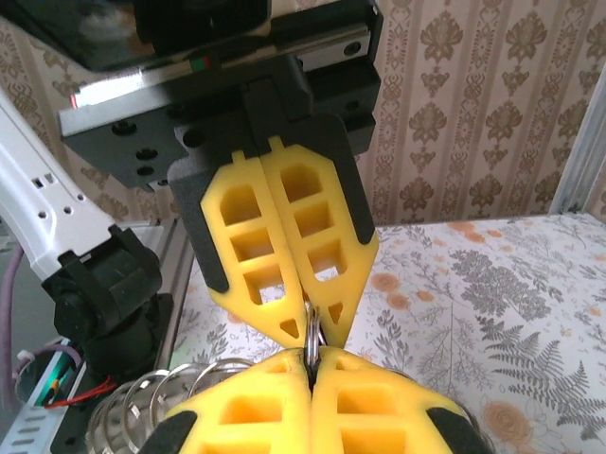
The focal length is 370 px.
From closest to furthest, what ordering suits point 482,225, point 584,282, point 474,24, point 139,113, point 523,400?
point 139,113
point 523,400
point 584,282
point 474,24
point 482,225

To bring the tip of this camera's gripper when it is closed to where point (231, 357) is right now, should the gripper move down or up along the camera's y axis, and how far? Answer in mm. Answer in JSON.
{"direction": "down", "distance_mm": 103}

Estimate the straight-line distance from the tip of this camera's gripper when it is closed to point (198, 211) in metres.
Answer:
0.052

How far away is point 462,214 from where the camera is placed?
2.445 ft

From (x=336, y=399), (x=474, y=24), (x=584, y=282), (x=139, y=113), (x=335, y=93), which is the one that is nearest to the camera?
(x=336, y=399)

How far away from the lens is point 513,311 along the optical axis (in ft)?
1.508

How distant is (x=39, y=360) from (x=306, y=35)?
0.455m

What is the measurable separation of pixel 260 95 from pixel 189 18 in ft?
0.087

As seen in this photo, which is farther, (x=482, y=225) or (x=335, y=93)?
(x=482, y=225)

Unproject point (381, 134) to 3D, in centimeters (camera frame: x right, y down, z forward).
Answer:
(13.1, -16.0, 64.1)

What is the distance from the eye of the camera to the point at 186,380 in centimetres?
37.3

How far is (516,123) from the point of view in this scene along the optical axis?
2.165ft

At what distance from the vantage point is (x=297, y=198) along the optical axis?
11.6 cm

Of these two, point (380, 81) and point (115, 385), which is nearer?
point (380, 81)

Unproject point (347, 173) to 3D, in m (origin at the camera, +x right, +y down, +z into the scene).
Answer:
(0.012, -0.015, 0.107)

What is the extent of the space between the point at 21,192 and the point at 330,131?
0.974 feet

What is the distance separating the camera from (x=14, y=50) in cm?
51.0

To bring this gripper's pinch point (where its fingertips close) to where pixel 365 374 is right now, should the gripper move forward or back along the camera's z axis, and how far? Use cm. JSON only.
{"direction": "back", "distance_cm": 1.8}

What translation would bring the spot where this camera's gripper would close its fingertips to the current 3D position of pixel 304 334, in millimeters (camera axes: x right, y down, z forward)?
(-2, -5, 12)

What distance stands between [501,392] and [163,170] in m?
0.384

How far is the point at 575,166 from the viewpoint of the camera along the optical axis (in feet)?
2.313

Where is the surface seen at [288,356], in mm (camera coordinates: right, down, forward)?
(-4, 30, 84)

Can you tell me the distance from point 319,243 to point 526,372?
1.271 ft

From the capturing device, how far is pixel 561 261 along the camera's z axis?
55.0 centimetres

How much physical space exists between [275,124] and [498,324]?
0.439 metres

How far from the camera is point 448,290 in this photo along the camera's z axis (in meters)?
0.494
